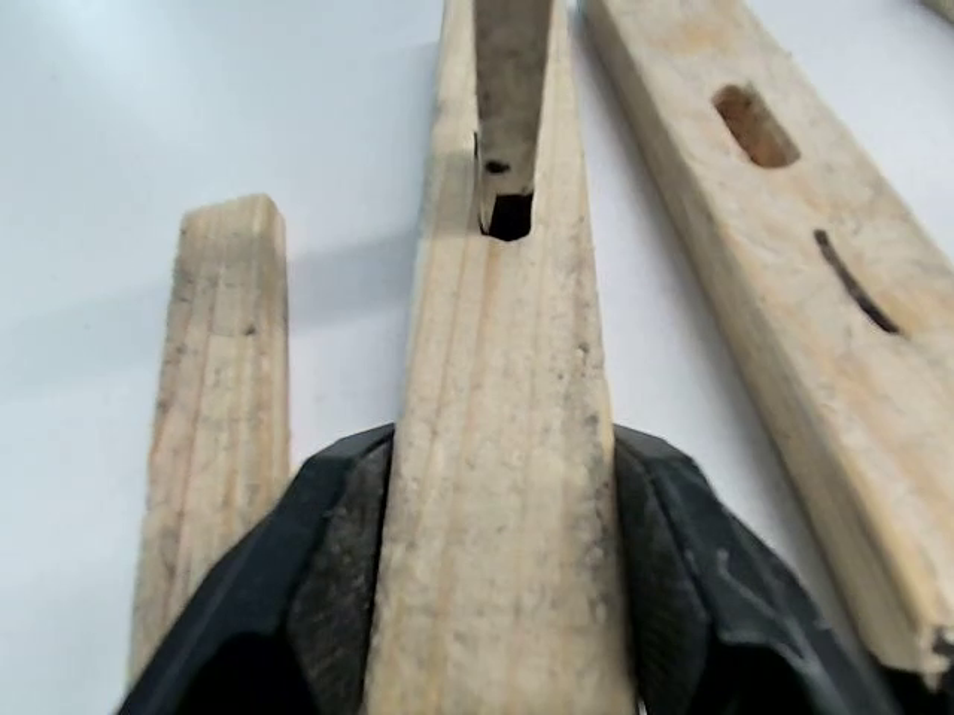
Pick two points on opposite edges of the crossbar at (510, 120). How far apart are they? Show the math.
Real size ≈ 1.0 cm
Endpoints: (477, 120), (540, 120)
Apparent size = 540 - 477 = 63 px
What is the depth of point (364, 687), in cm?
6.8
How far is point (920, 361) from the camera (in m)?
0.083
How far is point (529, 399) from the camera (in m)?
0.085
